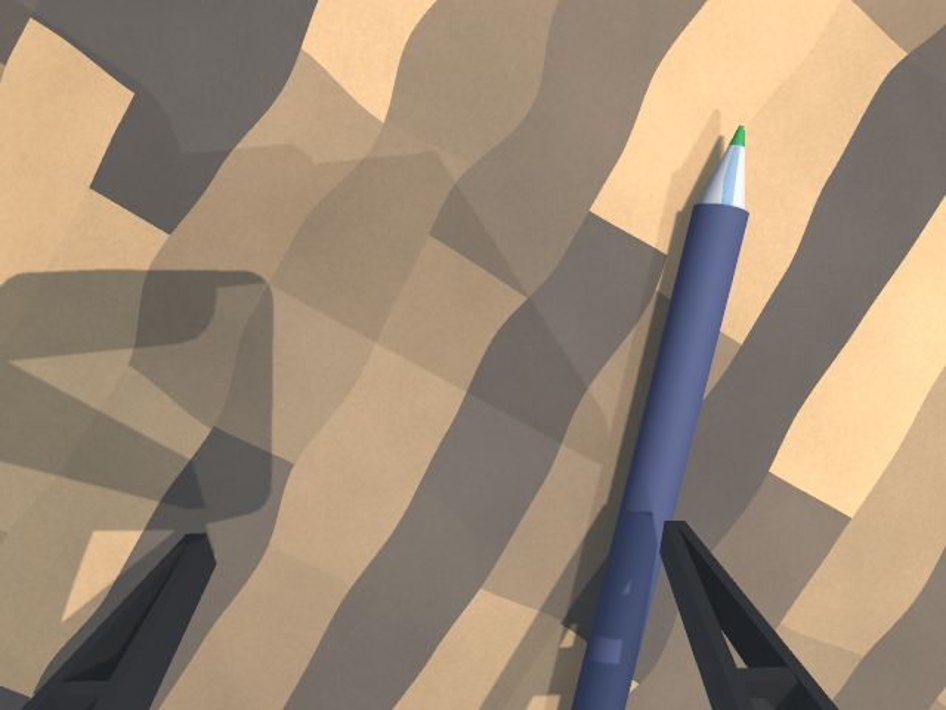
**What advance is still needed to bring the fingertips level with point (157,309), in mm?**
25 mm

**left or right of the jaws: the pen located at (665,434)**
right

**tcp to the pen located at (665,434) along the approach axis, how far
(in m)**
0.013 m

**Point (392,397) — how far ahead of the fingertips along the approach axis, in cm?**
2.1 cm

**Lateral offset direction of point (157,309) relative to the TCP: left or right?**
left

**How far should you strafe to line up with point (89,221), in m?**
left 0.061 m

